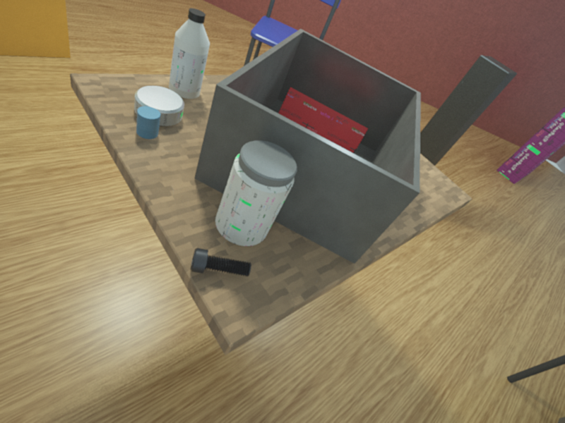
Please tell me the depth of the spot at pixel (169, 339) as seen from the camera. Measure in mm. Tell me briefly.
About 1056 mm.

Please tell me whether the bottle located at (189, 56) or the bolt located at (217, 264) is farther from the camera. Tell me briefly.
The bottle is the farther one.

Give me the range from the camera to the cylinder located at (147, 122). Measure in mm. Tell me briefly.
Maybe 537 mm.

